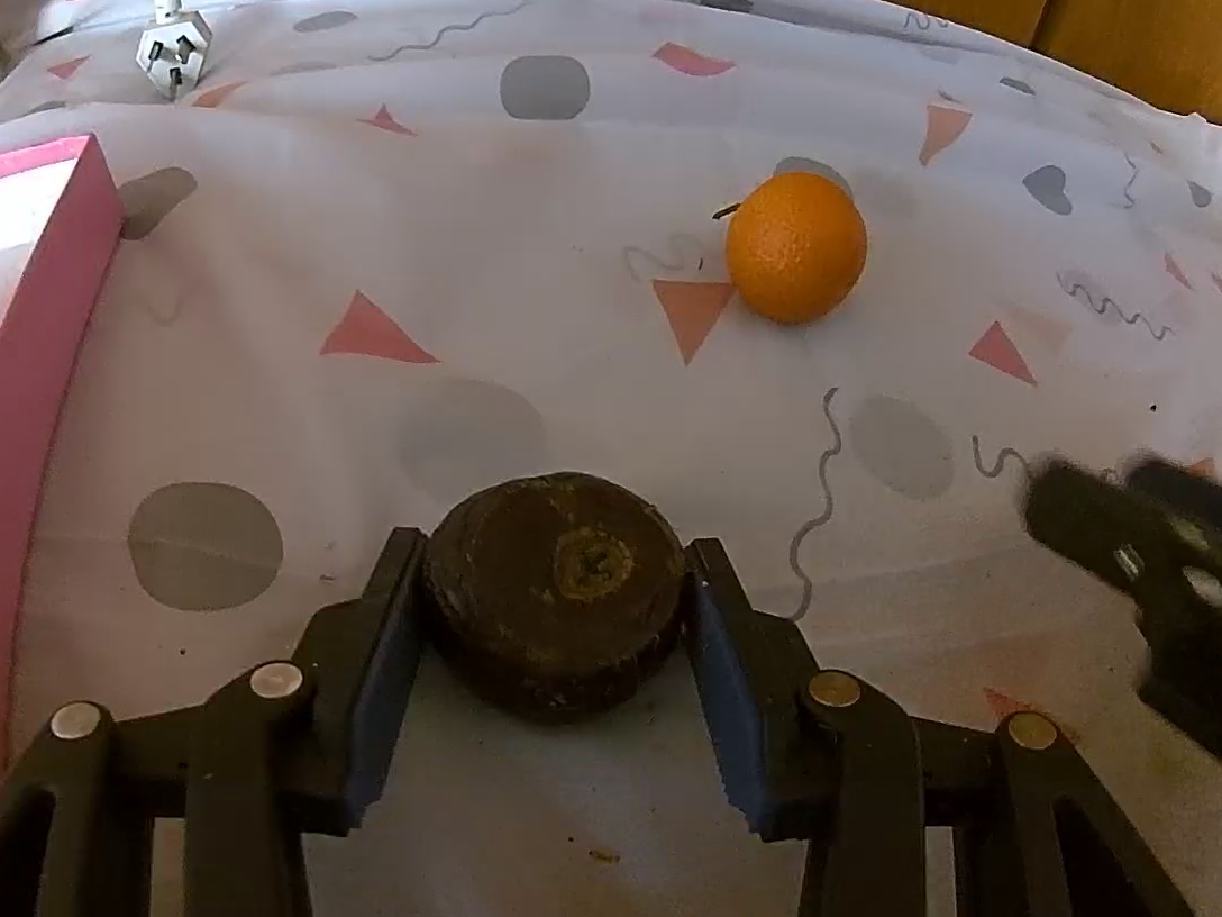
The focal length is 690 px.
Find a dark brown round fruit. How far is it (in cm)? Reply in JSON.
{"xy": [549, 579], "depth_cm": 9.9}
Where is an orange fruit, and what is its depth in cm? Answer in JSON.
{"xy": [799, 229], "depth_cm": 15.8}
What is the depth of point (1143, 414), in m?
0.17
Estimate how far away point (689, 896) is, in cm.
8.2
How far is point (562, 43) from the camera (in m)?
0.27
